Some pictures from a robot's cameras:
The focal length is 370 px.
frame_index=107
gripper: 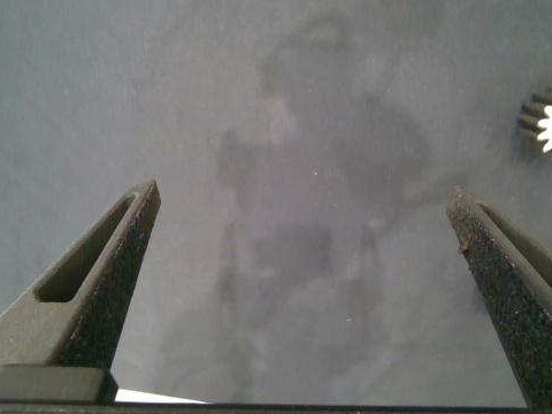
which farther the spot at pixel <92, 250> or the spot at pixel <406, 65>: The spot at pixel <406, 65>
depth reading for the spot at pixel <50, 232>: 31.3 cm
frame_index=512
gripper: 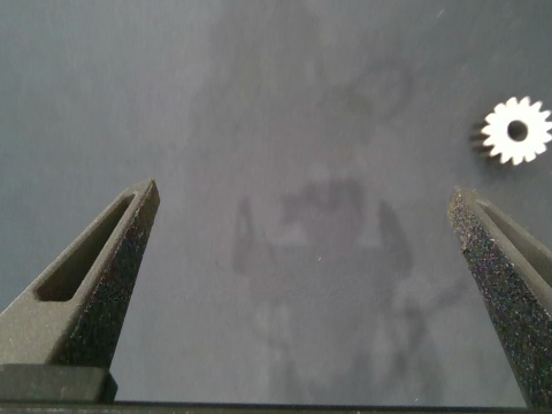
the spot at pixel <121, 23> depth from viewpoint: 29.5 cm
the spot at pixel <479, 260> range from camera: 10.6 cm
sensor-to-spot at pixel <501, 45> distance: 26.5 cm
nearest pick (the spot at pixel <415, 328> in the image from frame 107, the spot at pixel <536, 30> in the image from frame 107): The spot at pixel <536, 30> in the image from frame 107
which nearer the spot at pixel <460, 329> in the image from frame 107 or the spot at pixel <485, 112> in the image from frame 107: The spot at pixel <485, 112> in the image from frame 107
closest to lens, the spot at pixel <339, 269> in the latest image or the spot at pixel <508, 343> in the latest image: The spot at pixel <508, 343> in the latest image
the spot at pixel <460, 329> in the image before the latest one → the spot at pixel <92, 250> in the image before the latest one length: 31.0 cm
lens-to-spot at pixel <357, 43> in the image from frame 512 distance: 27.6 cm
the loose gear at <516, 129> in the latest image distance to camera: 25.3 cm
